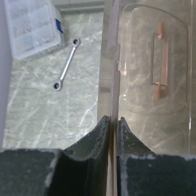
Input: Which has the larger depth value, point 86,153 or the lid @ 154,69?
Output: lid @ 154,69
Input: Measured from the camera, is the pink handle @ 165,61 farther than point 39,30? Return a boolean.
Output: False
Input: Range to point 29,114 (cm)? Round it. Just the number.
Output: 49
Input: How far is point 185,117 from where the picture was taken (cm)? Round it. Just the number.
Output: 33
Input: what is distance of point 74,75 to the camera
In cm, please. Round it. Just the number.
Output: 45
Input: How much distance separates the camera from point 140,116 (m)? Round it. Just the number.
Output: 0.36
